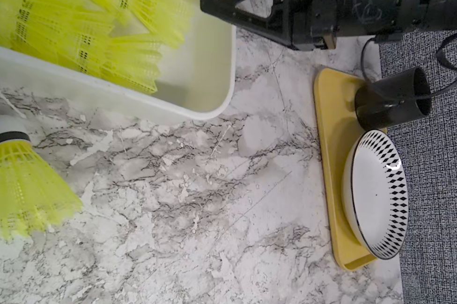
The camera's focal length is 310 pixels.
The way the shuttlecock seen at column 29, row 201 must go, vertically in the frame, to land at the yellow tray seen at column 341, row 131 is up.
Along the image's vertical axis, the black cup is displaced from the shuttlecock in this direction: up.
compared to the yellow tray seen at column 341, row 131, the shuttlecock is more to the left in this shot.
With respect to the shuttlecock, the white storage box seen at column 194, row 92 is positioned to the right in the frame.
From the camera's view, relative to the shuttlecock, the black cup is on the right.
